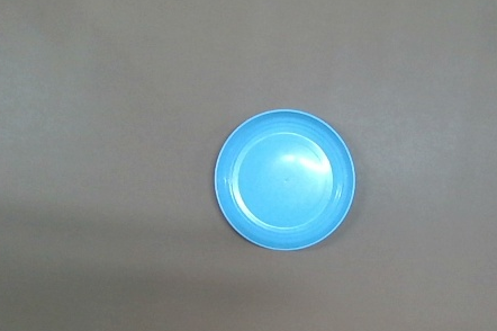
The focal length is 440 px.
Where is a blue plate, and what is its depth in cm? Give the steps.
Pixel: (285, 166)
Edges: (285, 109), (285, 249)
Span in the image = 249 - 109 = 140 px
True span ≈ 19.6 cm
Depth = focal length · true span / span in the image = 440 · 19.6 / 140 = 61.6 cm
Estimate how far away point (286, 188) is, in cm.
62.8
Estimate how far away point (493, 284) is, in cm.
66.3
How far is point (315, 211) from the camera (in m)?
0.63
